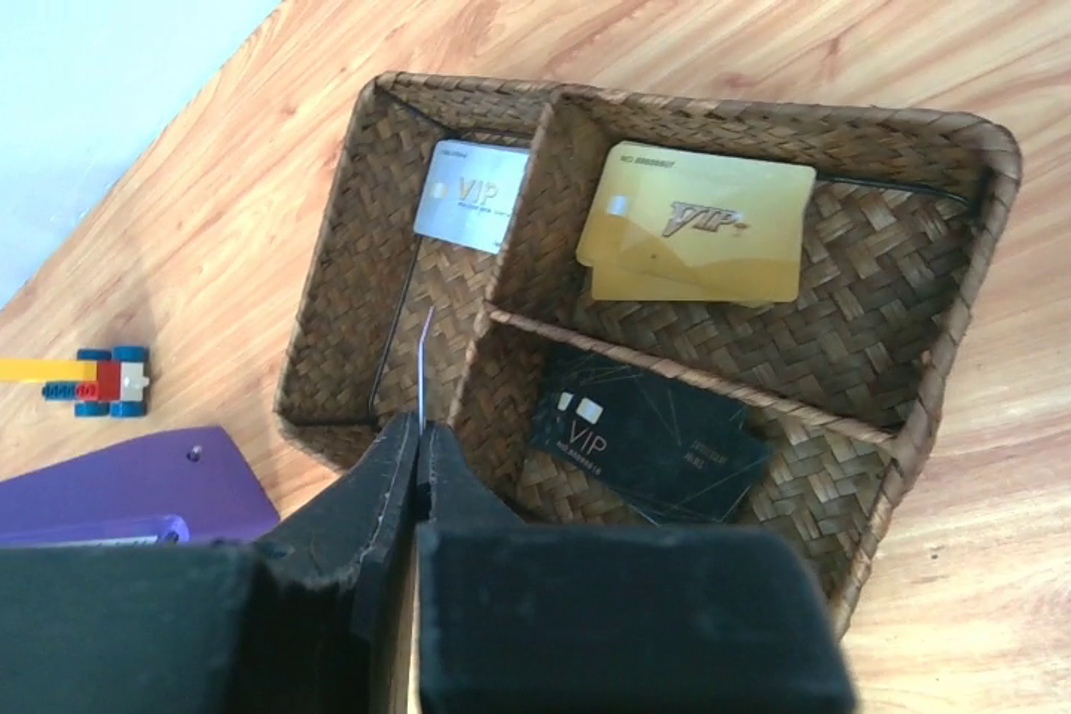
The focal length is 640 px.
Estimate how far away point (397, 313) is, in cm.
38.4
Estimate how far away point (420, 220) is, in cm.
37.1
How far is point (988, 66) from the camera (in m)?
0.24
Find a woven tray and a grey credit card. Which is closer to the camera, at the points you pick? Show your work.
Woven tray: at (832, 360), depth ≈ 25.9 cm
Grey credit card: at (473, 182), depth ≈ 35.1 cm
Depths: 25.9 < 35.1
Answer: woven tray
